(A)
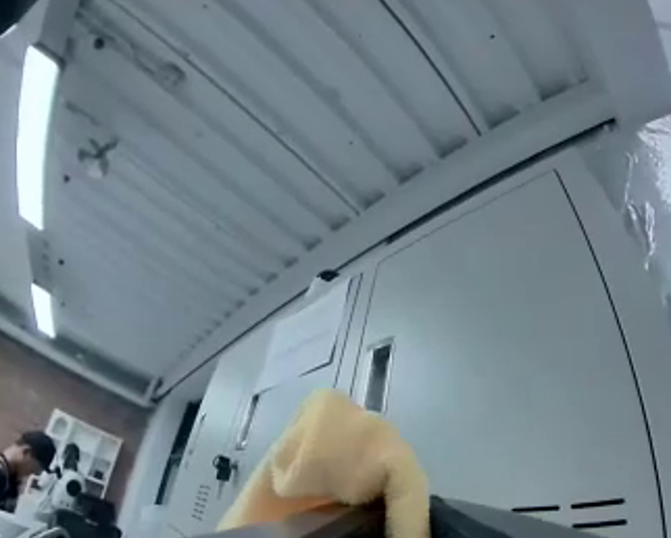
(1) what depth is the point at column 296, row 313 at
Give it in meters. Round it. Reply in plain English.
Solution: The point at column 296, row 313 is at a depth of 0.6 m.
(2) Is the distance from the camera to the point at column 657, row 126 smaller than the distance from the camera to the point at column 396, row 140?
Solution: yes
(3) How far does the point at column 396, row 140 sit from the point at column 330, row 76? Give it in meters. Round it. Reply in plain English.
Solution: The direct distance between the point at column 330, row 76 and the point at column 396, row 140 works out to 0.4 m.
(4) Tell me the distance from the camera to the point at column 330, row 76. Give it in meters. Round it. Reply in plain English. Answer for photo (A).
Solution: The scene depth at the point at column 330, row 76 is 1.3 m.
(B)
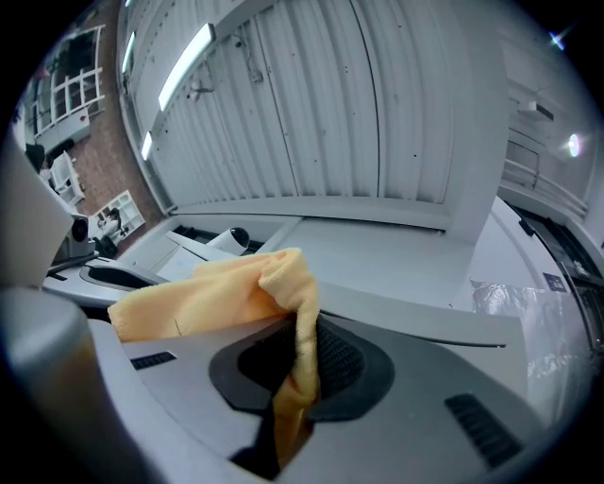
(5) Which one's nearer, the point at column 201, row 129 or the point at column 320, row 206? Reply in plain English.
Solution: Looking at the point at column 201, row 129 and the point at column 320, row 206, the camera sits closer to the point at column 320, row 206.
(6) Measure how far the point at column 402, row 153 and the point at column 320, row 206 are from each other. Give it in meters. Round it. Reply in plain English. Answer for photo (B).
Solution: The point at column 402, row 153 and the point at column 320, row 206 sit about 0.7 m from each other.
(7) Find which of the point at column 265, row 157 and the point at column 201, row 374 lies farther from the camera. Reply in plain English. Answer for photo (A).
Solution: Ranking the point at column 265, row 157 and the point at column 201, row 374 by depth, the farther comes out as the point at column 201, row 374.
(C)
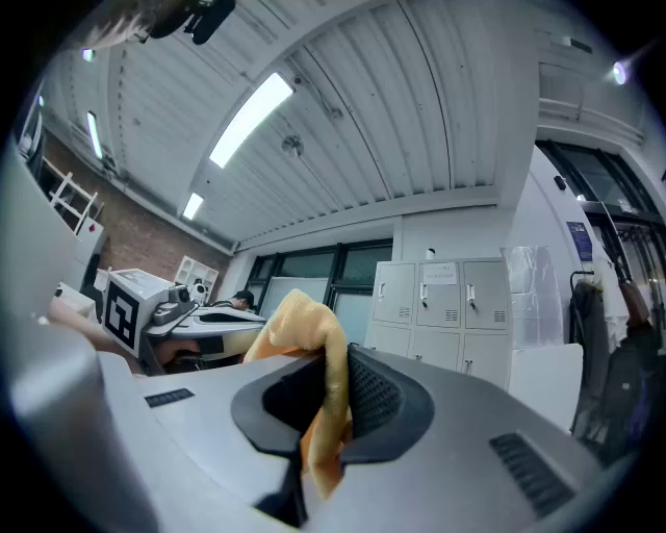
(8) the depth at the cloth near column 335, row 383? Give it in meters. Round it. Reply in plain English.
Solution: Along the camera's viewing axis, the cloth near column 335, row 383 is 0.1 m out.
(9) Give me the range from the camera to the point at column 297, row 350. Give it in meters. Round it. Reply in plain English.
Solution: The distance between the camera and the point at column 297, row 350 comes out to 0.1 m.
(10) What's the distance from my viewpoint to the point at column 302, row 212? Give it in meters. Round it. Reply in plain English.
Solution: The picture puts the point at column 302, row 212 at a depth of 2.5 m.
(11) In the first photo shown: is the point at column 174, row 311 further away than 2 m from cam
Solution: yes
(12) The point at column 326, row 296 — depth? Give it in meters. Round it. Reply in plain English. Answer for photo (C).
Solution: The estimated depth of the point at column 326, row 296 from the camera is 2.3 m.
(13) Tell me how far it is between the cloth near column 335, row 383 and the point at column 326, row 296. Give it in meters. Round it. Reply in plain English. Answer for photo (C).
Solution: The distance from the cloth near column 335, row 383 to the point at column 326, row 296 is 2.2 m.
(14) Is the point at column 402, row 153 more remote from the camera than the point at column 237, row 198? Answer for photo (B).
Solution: no
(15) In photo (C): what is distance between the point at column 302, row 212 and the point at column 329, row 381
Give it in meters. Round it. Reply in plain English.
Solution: The 3D distance between the point at column 302, row 212 and the point at column 329, row 381 comes to 2.7 m.
